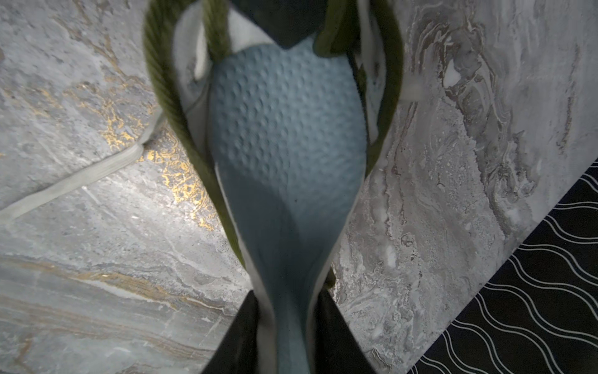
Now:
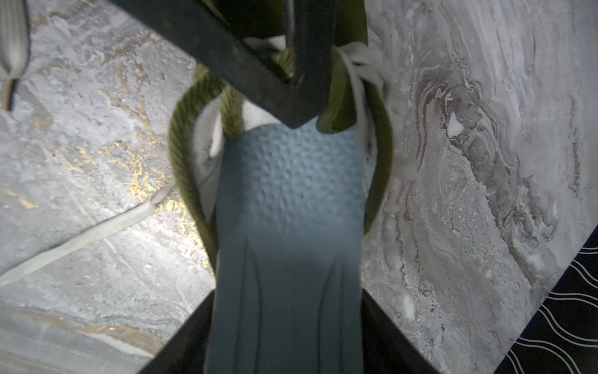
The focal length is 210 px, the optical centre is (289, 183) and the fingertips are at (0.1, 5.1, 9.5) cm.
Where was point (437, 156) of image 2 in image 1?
[430, 108]
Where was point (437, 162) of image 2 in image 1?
[429, 114]
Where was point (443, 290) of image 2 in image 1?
[423, 241]
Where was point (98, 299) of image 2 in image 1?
[87, 248]
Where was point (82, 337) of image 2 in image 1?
[77, 283]
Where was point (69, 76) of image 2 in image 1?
[14, 1]
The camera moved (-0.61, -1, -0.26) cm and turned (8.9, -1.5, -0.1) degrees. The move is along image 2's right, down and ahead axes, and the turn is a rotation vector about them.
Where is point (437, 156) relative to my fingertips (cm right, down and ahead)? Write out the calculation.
Same point in image 1: (430, 108)
Lens distortion: small, but non-square pixels can throw off triangulation
Estimated depth ≈ 20.6 cm
Right of the camera ≈ 14.6 cm
Down from the camera ≈ -2.4 cm
Offset = (right, down, depth) - fingertips = (14.6, -2.4, 20.6) - (0.1, 5.1, 9.5) = (14.5, -7.5, 11.1) cm
Would closing now pinch that exact spot? no
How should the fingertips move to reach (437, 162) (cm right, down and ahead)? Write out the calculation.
Same point in image 1: (429, 114)
Lens distortion: small, but non-square pixels can throw off triangulation
Estimated depth ≈ 20.7 cm
Right of the camera ≈ 14.6 cm
Down from the camera ≈ -1.9 cm
Offset = (right, down, depth) - fingertips = (14.6, -1.9, 20.7) - (0.1, 5.1, 9.5) = (14.5, -7.0, 11.2) cm
Would closing now pinch that exact spot? no
